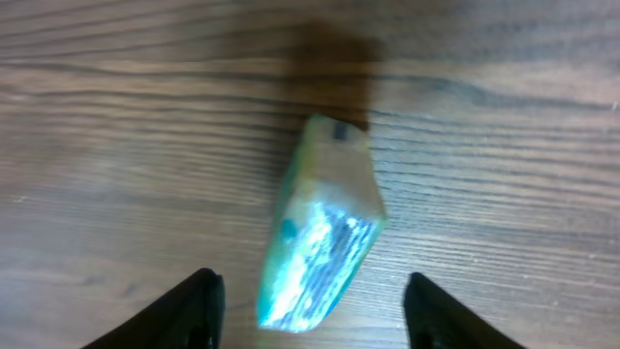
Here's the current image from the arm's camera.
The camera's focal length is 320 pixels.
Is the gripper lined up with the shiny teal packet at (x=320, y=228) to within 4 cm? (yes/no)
Yes

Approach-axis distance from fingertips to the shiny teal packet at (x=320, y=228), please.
Roughly 6 mm

